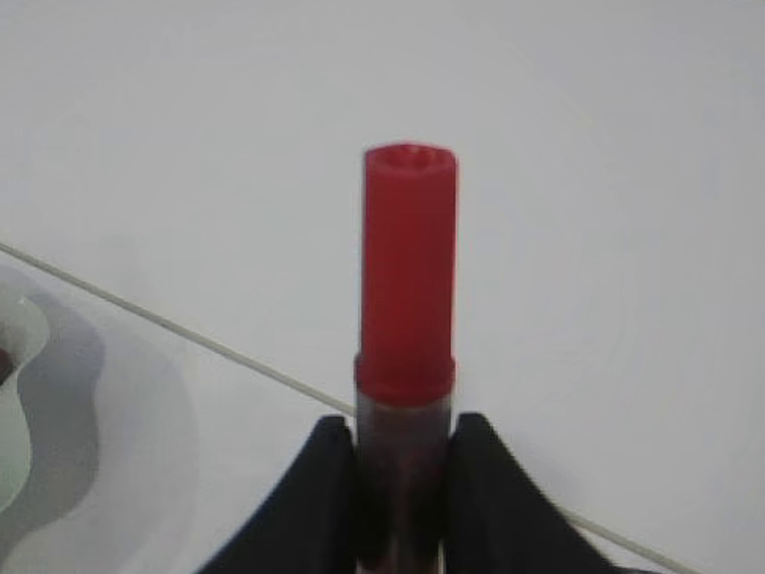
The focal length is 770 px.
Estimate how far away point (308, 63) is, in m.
0.572
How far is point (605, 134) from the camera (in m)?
0.528
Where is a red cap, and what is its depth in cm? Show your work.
Position in the image: (406, 368)
Opposite edges: (405, 406), (408, 143)
Apparent span = √((408 − 405)² + (406 − 143)²) = 263 px
Real span ≈ 3.6 cm
Distance from the camera = focal length × real span ÷ apparent span = 770 × 3.6 ÷ 263 = 10.5 cm
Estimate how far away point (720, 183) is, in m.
0.493
